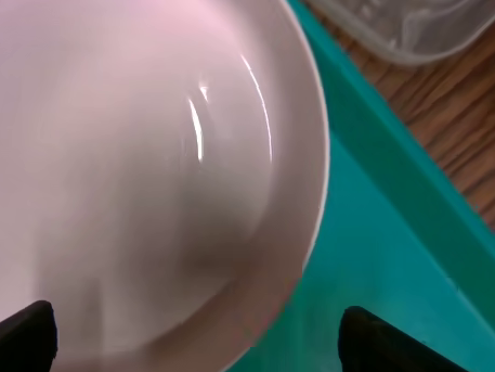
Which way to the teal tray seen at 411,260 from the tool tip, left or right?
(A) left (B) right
B
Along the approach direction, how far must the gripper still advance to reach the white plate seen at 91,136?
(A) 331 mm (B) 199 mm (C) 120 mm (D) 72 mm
D
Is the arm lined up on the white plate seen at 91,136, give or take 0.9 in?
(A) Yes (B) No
B
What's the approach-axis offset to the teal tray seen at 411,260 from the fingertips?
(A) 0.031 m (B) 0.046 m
B
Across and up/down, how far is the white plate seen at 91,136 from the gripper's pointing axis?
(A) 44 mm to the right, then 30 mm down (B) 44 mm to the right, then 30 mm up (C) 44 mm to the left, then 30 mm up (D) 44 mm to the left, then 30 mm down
C
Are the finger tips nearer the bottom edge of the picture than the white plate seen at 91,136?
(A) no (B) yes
B
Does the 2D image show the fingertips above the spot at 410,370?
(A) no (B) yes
B
